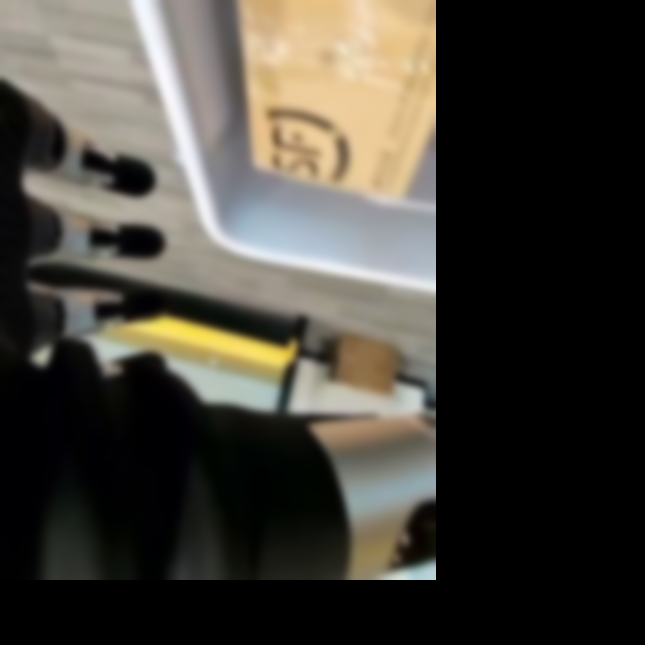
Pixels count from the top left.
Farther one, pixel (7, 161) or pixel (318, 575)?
pixel (7, 161)
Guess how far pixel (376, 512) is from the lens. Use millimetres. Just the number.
74
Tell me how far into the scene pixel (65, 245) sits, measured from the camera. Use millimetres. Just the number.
155
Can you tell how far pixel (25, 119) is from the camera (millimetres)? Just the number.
104
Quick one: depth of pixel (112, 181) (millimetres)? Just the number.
170
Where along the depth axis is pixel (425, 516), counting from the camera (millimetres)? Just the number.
80
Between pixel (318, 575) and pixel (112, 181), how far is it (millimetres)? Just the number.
143
